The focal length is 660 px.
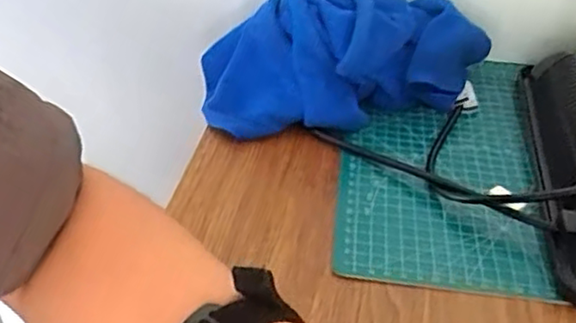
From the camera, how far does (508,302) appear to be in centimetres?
39.6

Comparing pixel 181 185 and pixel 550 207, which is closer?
pixel 550 207

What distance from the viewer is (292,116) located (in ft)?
1.70

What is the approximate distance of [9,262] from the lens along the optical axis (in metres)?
0.29

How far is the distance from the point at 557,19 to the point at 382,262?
299mm

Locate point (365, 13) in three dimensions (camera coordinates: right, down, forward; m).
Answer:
(0.062, -0.118, 0.516)

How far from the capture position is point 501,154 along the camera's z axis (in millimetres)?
510

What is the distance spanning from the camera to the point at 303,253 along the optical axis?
426mm

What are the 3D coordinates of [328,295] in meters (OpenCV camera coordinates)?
(0.025, 0.080, 0.400)

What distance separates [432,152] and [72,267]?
0.973 feet

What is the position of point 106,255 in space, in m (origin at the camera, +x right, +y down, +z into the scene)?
(-0.088, 0.045, 0.325)

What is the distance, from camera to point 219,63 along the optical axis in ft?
1.84

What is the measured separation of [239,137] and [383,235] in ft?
0.48

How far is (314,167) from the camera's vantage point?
0.49 m

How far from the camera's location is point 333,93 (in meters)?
0.51

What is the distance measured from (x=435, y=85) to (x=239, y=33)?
0.544 feet

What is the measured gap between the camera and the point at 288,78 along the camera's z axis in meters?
0.53

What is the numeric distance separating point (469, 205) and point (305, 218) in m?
0.11

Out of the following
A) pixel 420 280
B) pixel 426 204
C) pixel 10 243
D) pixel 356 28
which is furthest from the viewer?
pixel 356 28

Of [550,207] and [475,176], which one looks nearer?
[550,207]

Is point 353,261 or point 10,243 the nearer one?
point 10,243

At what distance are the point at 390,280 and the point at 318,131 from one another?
0.15 metres

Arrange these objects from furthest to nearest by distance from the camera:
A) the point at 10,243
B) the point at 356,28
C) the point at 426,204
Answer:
the point at 356,28, the point at 426,204, the point at 10,243
